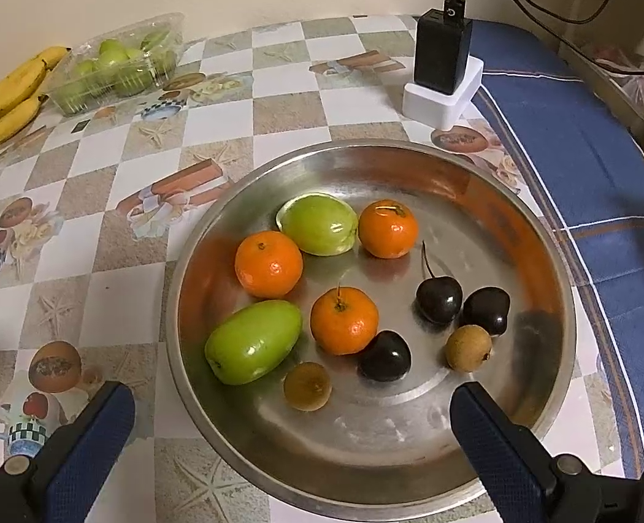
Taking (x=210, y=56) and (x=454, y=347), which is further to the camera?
(x=210, y=56)

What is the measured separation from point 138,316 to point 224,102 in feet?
0.762

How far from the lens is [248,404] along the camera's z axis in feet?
0.628

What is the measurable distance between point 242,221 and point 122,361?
0.403 feet

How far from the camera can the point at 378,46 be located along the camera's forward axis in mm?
395

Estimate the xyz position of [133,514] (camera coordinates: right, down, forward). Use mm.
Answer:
(-105, 145, 159)

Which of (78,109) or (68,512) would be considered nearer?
(68,512)

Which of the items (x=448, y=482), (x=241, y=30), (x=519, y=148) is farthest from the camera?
(x=241, y=30)

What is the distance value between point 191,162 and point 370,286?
188 mm

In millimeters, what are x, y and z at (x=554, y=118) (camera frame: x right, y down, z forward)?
(248, -152, 323)

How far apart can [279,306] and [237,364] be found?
38 millimetres

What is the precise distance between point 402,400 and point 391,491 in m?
0.055

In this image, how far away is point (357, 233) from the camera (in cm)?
23.4

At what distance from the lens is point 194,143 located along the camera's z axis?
317 millimetres

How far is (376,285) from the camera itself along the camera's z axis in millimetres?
234

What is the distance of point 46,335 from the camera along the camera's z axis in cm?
22.3

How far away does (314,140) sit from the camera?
30.7cm

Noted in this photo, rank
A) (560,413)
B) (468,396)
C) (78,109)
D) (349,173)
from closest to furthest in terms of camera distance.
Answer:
(468,396)
(560,413)
(349,173)
(78,109)

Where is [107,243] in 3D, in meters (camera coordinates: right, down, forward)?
(-0.170, -0.016, 0.263)

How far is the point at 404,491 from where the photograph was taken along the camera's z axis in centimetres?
14.9

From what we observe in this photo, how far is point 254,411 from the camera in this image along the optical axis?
19.0 cm

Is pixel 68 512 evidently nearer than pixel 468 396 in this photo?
Yes

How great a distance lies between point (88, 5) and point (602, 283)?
666 mm
